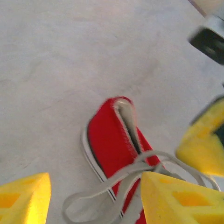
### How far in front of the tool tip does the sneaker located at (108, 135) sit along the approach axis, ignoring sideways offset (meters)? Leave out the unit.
0.076

